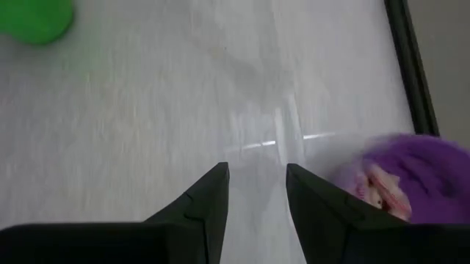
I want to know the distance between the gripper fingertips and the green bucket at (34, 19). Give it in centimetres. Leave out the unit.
44.2

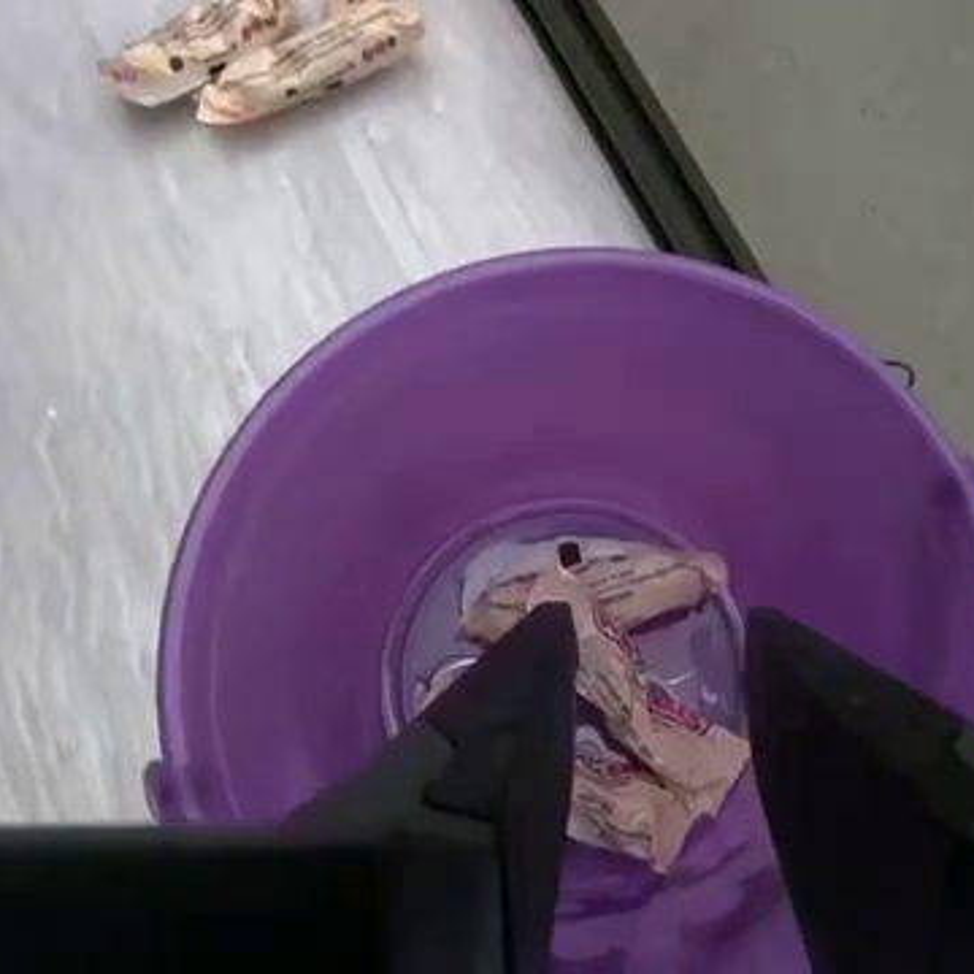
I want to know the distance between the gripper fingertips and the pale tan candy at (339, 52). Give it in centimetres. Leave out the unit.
27.5

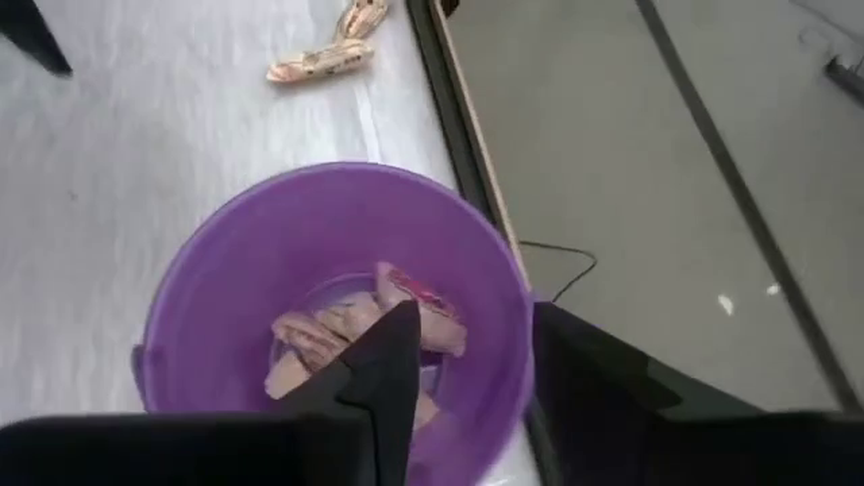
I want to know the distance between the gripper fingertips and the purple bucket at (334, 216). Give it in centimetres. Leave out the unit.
12.9

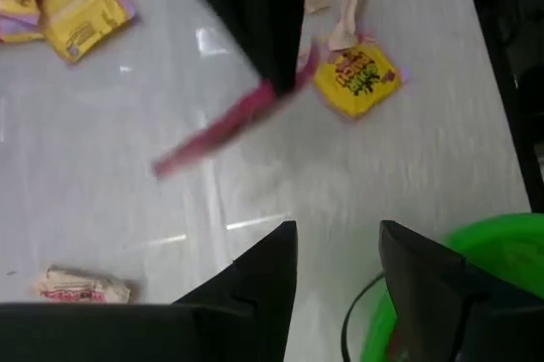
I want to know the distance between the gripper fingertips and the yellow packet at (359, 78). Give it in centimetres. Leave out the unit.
21.2

